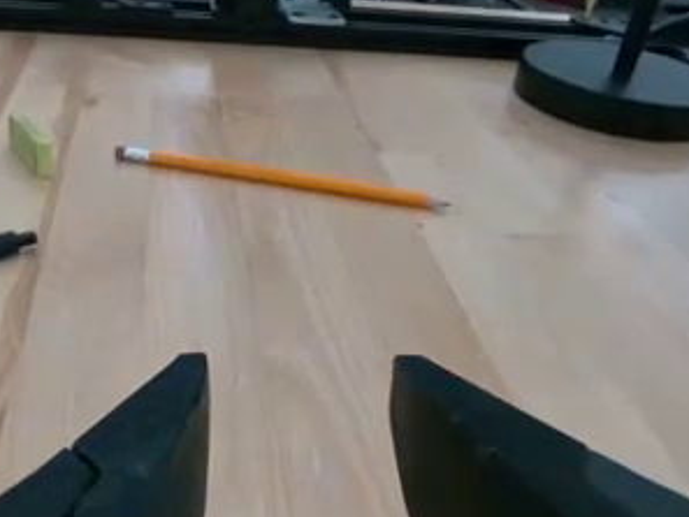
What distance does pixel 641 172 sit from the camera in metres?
0.51

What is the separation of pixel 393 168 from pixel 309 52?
0.22 meters

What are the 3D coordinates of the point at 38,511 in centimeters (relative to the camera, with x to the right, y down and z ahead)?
(-2.5, 2.1, 5.8)

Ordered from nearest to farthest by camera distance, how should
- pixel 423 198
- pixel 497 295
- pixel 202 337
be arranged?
pixel 202 337 → pixel 497 295 → pixel 423 198

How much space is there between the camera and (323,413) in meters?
0.27

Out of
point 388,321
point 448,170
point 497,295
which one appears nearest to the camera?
point 388,321

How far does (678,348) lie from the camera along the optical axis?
0.35m

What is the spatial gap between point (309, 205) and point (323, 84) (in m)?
0.20

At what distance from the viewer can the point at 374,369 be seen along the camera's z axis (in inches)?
11.73

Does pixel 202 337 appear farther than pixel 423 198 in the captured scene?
No

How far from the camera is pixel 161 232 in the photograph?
1.167 ft

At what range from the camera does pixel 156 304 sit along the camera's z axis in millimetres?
309

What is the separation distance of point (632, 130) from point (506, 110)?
0.09m

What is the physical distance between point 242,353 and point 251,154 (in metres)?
0.19

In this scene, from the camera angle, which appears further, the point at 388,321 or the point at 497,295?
the point at 497,295

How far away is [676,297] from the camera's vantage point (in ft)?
1.26

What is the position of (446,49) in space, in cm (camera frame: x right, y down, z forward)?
(8.6, -18.3, 67.8)

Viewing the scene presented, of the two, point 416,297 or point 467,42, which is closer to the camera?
point 416,297

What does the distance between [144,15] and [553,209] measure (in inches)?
14.37

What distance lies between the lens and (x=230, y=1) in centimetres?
62.2

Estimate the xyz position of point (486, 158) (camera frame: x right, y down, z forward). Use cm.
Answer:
(8.7, -6.3, 49.4)

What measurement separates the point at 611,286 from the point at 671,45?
0.43 metres

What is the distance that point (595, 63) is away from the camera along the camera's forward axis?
0.61 meters
